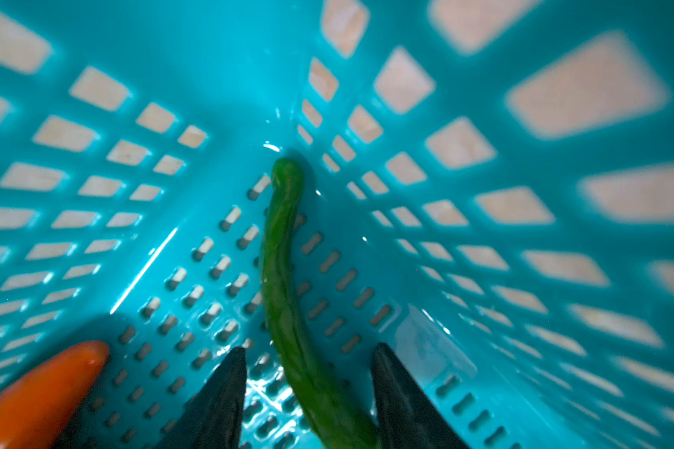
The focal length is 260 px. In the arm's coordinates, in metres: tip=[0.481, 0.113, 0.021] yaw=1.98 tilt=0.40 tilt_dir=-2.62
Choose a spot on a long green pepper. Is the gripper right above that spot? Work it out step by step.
Long green pepper: pixel (281, 251)
Where the gripper would land: (305, 358)
Offset right in the picture ~ -0.007 m
Offset up in the picture ~ 0.038 m
Picture right, in the arm's axes = (cos(yaw), sin(yaw)) = (cos(1.98), sin(1.98)) = (-0.398, 0.917)
Picture up, in the arm's axes = (-sin(yaw), cos(yaw)) = (-0.917, -0.398)
Move = offset right * picture right + offset up * picture up = -0.007 * (-0.398, 0.917) + 0.038 * (-0.917, -0.398) = (-0.032, -0.022) m
Goal = tip + move = (0.481, 0.113) + (-0.032, -0.022) = (0.449, 0.091) m
Length of the move = sqrt((-0.032)**2 + (-0.022)**2) = 0.039 m
Lined up (within 0.02 m)? 0.039 >= 0.02, so no
